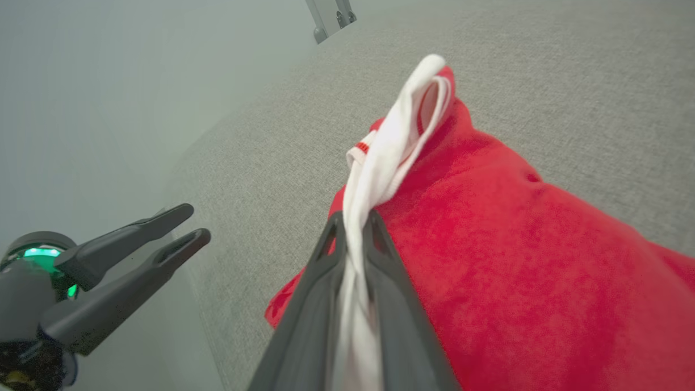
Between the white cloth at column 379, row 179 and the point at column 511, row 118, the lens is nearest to the white cloth at column 379, row 179.
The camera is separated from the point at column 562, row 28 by 24 cm.
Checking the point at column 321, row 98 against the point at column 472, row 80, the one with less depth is the point at column 472, row 80.
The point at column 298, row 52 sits 93 cm from the camera.
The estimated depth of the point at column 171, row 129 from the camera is 76 cm.
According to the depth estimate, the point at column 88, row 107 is 56 cm from the camera.
